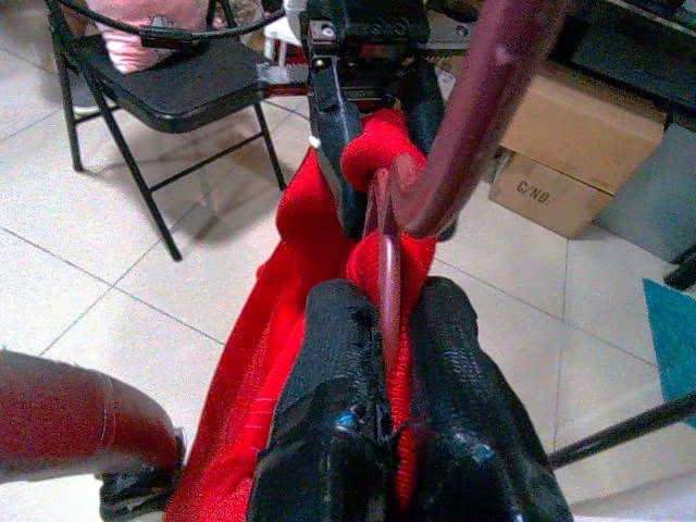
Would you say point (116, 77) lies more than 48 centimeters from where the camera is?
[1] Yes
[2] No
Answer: 1
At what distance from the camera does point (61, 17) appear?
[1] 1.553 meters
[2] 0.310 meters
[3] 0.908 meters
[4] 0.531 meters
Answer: 3
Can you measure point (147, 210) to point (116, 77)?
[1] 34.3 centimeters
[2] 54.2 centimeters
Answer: 1
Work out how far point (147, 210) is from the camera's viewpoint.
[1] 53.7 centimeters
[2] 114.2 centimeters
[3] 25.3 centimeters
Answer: 2
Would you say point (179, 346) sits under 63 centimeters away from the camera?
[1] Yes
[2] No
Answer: 2
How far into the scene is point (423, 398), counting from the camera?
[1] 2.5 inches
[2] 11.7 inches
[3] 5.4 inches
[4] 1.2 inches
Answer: 1
